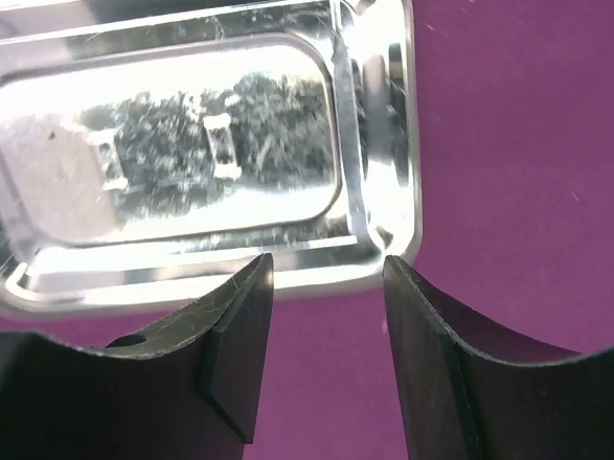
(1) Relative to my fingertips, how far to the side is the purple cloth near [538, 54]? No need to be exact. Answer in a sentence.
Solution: The left/right displacement of the purple cloth near [538, 54] relative to the tool tip is 96 mm to the right.
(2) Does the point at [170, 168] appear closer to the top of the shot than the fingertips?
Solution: Yes.
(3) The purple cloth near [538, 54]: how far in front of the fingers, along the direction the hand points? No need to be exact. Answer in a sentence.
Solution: Counting only the direction the gripper points, the purple cloth near [538, 54] is ahead of the jaw tips by 95 mm.
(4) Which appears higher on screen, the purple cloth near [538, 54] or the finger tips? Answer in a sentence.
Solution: In the picture, the purple cloth near [538, 54] appears higher than the finger tips.
